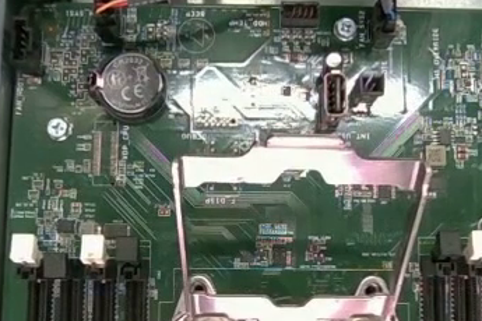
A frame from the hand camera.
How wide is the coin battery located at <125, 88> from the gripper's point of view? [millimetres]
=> About 23 mm.
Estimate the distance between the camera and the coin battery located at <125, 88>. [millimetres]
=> About 178 mm.
